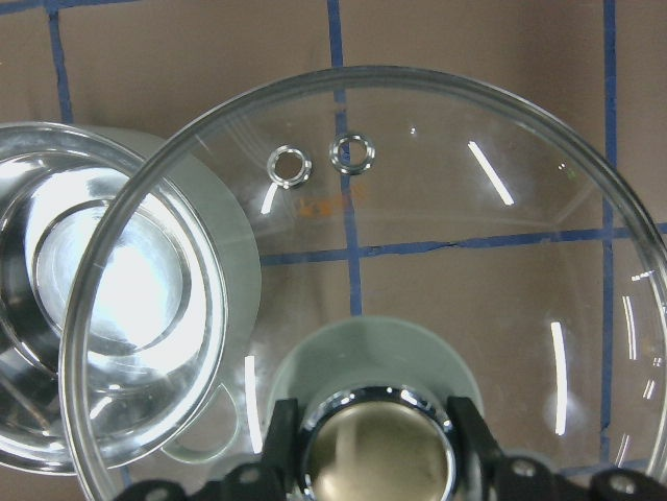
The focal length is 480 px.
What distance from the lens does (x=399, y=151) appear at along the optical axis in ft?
1.326

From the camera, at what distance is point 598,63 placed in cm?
41.8

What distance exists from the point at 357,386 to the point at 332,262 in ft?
1.008

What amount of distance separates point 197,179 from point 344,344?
216 millimetres

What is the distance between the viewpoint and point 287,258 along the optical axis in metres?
0.442

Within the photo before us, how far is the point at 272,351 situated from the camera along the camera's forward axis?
443 mm

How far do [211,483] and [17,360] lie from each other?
1.223ft

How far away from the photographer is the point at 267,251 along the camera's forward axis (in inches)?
17.31

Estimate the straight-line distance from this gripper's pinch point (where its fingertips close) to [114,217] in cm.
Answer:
13.0

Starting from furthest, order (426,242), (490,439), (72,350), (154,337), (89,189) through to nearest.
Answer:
(426,242) > (154,337) > (89,189) > (72,350) > (490,439)

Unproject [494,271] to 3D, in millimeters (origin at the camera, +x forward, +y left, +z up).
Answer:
(444, -143, -23)

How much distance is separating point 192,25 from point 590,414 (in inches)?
20.22

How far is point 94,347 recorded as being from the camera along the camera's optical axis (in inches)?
16.09

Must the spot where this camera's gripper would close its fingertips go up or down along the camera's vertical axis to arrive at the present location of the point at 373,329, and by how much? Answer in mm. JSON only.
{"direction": "up", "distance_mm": 33}

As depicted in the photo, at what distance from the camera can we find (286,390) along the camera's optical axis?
15.3 cm

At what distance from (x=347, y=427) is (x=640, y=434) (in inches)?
18.32

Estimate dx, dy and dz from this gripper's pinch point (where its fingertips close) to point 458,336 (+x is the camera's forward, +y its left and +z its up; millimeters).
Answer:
(293, -100, -24)

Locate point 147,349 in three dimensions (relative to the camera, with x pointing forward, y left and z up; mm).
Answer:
(409, 163, -86)

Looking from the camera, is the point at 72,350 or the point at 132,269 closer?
the point at 72,350

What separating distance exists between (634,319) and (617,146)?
6.35 inches

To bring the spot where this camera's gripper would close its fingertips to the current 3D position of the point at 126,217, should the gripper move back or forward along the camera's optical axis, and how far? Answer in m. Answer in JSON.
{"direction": "forward", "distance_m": 0.038}

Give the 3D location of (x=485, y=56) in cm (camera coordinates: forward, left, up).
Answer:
(41.8, -12.6, 16.5)

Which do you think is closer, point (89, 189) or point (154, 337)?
point (89, 189)

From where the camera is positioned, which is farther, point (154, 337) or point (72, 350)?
point (154, 337)

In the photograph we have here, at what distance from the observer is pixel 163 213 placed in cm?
38.0

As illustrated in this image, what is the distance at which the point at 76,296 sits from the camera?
0.618ft

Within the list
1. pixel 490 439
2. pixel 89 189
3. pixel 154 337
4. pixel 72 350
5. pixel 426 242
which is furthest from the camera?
pixel 426 242
